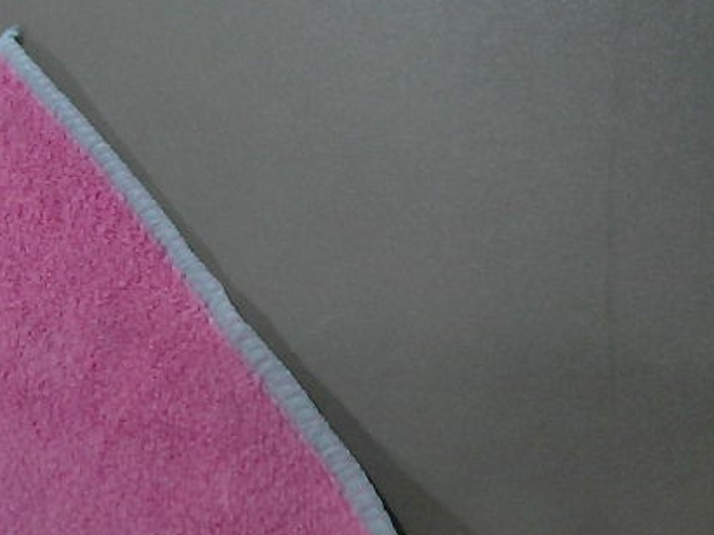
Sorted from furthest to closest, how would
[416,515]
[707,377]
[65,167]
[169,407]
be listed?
[65,167], [169,407], [416,515], [707,377]

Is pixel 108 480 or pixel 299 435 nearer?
pixel 299 435

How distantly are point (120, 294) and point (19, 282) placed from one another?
0.132ft

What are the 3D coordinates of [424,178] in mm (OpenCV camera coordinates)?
(16, -21, 190)

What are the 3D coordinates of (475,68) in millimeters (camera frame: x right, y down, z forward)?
(28, -47, 189)

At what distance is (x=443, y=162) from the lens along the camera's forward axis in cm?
18.9

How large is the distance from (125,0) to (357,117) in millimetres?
93

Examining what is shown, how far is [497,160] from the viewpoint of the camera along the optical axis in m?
0.183

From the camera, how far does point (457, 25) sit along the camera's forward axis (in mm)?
193

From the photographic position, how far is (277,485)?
0.188m

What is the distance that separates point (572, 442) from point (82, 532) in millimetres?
131

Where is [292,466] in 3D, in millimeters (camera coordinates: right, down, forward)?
(-15, 47, 187)

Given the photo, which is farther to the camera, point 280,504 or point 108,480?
point 108,480

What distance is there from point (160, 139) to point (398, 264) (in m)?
0.085

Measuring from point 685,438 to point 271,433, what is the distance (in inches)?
3.62

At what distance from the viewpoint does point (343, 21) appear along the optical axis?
0.683ft

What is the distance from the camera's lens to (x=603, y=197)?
0.171 metres

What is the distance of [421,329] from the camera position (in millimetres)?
184

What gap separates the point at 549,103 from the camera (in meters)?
0.180

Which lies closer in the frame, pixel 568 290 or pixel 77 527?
pixel 568 290

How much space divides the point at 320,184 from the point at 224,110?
0.039 meters

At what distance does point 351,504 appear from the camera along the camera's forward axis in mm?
177

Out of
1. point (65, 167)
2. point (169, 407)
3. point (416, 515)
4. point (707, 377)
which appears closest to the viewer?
point (707, 377)
